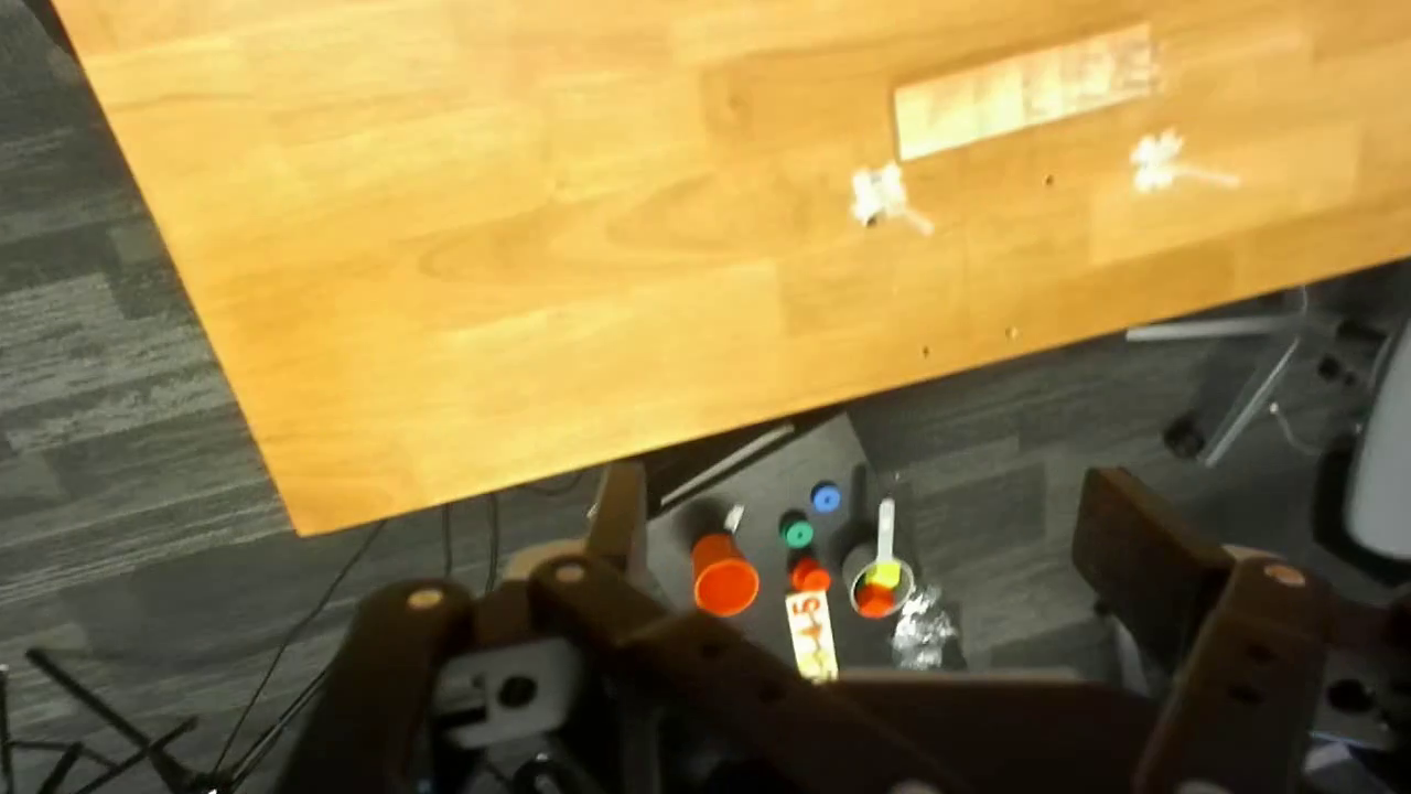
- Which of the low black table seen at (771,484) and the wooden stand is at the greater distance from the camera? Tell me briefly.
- The low black table is the farther one.
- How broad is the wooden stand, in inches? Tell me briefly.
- Probably around 2.3 in.
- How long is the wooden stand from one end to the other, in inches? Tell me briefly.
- around 8.8 in
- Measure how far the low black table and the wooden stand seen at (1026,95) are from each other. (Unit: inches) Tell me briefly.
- 21.1 in
